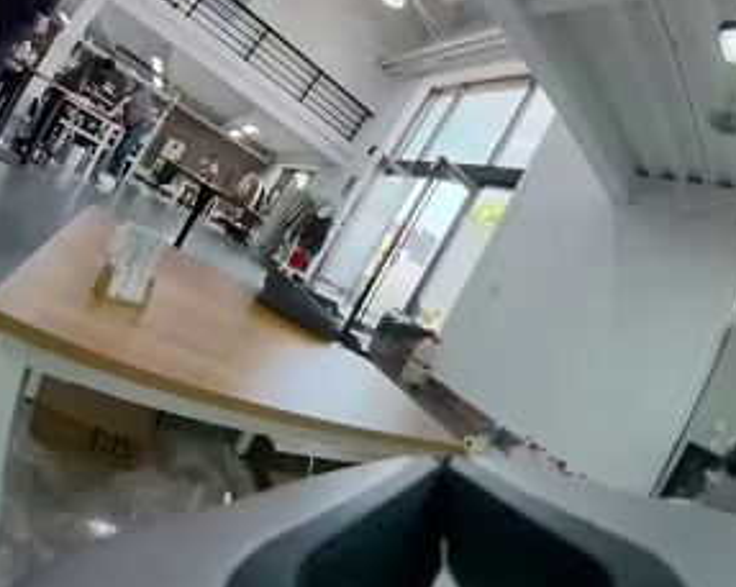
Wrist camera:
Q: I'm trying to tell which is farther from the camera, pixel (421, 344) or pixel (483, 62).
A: pixel (483, 62)
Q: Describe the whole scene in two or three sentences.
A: A tilted view shows a bright, high-ceilinged workspace with a wooden-topped table in the foreground and a small box-like item standing on it. Tall windows and a white wall are behind the table, and people and workbenches can be seen in the background at the left. Dark gripper parts fill the bottom edge.
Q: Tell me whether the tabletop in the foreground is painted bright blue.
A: No, it's wood-coloured.
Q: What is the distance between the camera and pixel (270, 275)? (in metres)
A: 1.39 m
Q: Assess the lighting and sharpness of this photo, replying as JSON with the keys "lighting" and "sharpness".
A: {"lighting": "bright, with daylight from windows", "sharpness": "soft and slightly blurry"}
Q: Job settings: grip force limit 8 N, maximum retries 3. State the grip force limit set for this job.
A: The grip force limit is 8 N.
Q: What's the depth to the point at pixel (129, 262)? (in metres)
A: 0.69 m
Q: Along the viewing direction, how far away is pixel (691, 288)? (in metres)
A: 2.29 m
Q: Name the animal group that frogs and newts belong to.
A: Amphibians
